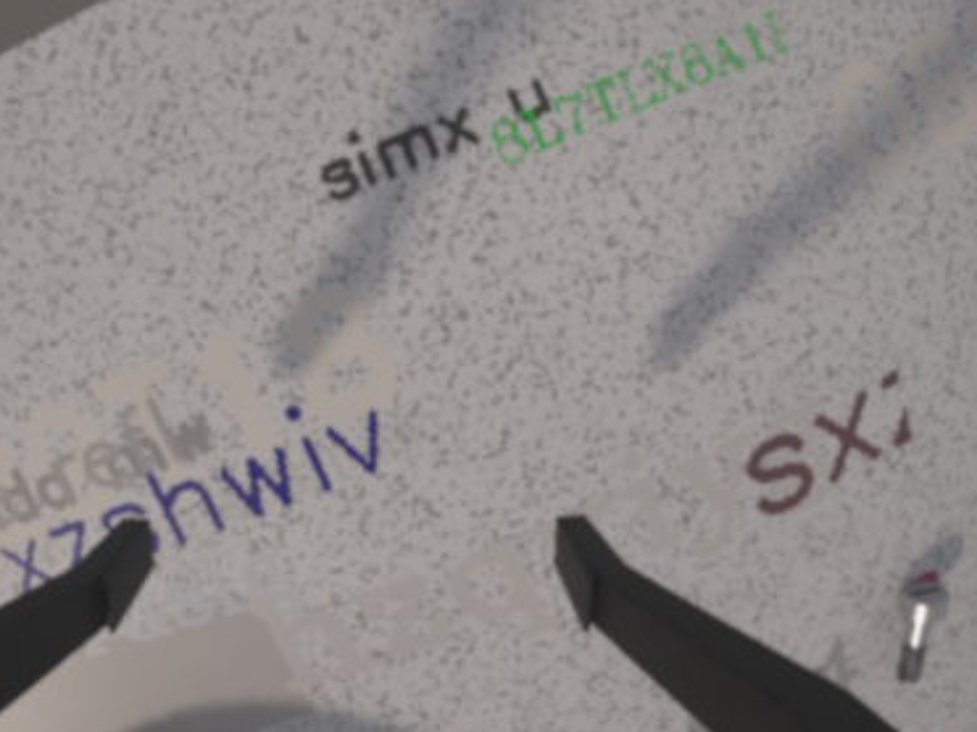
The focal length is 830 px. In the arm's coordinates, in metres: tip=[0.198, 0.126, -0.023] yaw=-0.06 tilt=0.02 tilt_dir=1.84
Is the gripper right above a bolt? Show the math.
Bolt: at (915, 633)
Spot straight below the gripper: (358, 487)
Offset right in the image ~ 0.146 m
Offset up in the image ~ -0.050 m
Image right, in the arm's axes = (cos(yaw), sin(yaw)) = (cos(-0.06), sin(-0.06)) = (0.998, -0.060)
Image up, in the arm's axes = (-sin(yaw), cos(yaw)) = (0.060, 0.998)
Move = offset right * image right + offset up * image up = 0.146 * (0.998, -0.060) + (-0.050) * (0.060, 0.998) = (0.143, -0.059) m
Goal = tip + move = (0.198, 0.126) + (0.143, -0.059) = (0.341, 0.067) m
Distance to move = sqrt(0.143**2 + (-0.059)**2) = 0.155 m
Lined up (within 0.02 m)? 0.155 >= 0.02, so no
